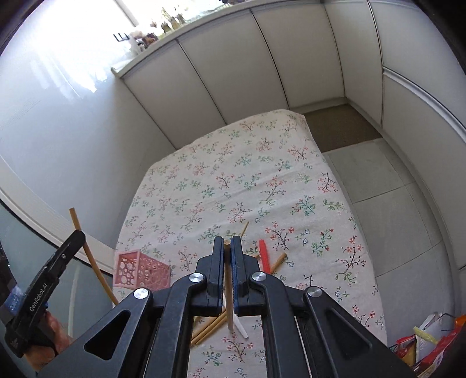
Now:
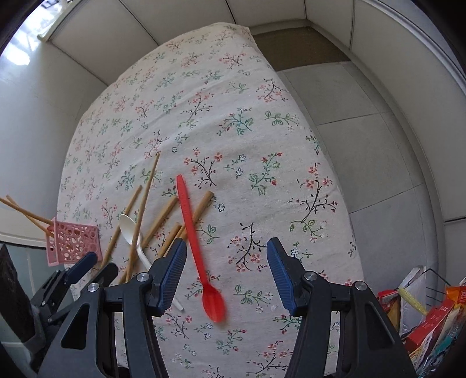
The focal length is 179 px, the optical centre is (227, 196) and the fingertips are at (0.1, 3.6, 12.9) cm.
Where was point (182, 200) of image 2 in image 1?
[263, 258]
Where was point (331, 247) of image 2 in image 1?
[361, 289]
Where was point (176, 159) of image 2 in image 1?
[258, 227]
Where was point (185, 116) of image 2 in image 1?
[264, 195]
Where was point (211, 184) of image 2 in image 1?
[285, 248]
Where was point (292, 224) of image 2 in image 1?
[337, 275]
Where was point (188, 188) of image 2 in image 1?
[267, 249]
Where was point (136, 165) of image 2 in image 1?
[220, 225]
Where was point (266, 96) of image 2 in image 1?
[324, 187]
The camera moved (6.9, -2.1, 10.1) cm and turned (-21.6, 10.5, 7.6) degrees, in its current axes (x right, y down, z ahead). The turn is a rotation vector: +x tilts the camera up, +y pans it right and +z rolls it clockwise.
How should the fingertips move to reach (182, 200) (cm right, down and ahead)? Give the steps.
In image 1: (263, 258)
Lens distortion: too large to triangulate
Depth ≈ 22.1 cm
Right of the camera ≈ -5.7 cm
Down from the camera ≈ 0.6 cm
Offset = (right, down, depth) - fingertips = (-5.7, 0.6, 22.1) - (0.1, 3.6, 12.9) = (-5.8, -3.0, 9.2) cm
Is that point where the fingertips would close? no
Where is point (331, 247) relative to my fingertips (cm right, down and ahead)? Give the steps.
In image 1: (361, 289)
Lens distortion: too large to triangulate
Depth ≈ 16.2 cm
Right of the camera ≈ 11.1 cm
Down from the camera ≈ 5.5 cm
Offset = (right, down, depth) - fingertips = (11.1, 5.5, 16.2) - (0.1, 3.6, 12.9) = (11.0, 1.9, 3.3) cm
Is that point where the fingertips would close? no
